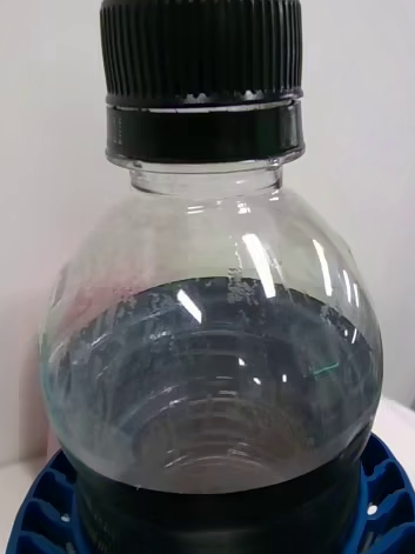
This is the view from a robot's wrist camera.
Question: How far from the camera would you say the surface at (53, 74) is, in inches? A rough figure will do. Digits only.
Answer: 17

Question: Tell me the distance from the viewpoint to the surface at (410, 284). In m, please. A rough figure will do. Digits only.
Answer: 1.13

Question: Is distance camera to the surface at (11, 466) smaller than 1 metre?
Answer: yes

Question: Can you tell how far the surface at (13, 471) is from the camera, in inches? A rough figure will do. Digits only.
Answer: 21

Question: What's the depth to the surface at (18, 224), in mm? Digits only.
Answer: 457

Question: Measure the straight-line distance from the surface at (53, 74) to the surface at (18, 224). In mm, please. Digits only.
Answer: 143

